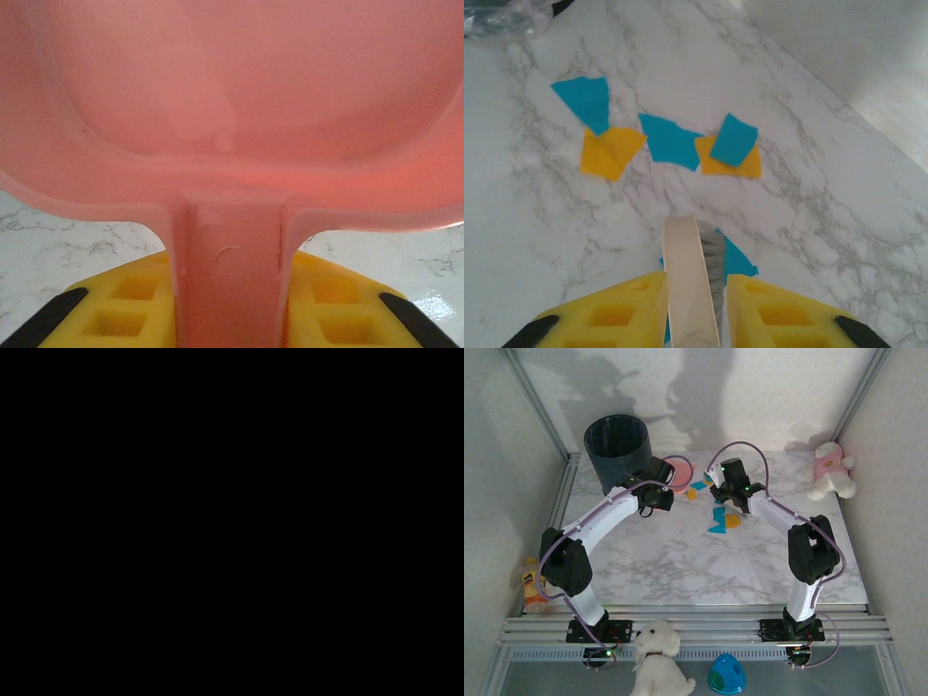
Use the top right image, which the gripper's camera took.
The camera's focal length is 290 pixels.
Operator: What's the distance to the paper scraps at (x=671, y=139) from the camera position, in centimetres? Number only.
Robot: 26.8
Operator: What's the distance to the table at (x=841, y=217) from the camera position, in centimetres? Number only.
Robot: 29.3
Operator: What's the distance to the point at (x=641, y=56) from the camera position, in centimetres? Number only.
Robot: 29.1
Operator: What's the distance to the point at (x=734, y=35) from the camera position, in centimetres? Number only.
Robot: 33.9
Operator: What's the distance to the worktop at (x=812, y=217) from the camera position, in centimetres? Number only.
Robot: 28.3
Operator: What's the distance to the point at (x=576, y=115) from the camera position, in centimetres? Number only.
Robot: 24.9
